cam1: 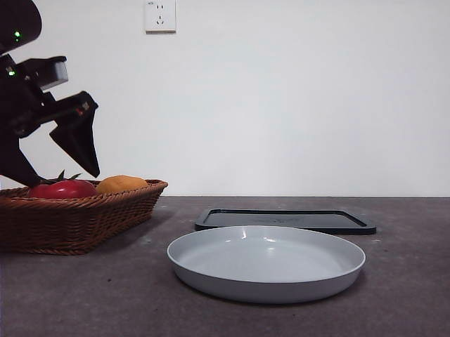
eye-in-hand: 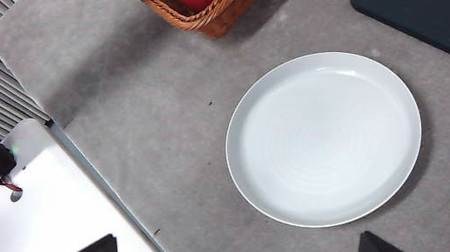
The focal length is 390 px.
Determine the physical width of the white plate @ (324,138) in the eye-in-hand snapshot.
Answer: 7.3 in
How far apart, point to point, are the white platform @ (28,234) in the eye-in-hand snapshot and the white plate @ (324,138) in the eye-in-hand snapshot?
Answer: 14.8 in
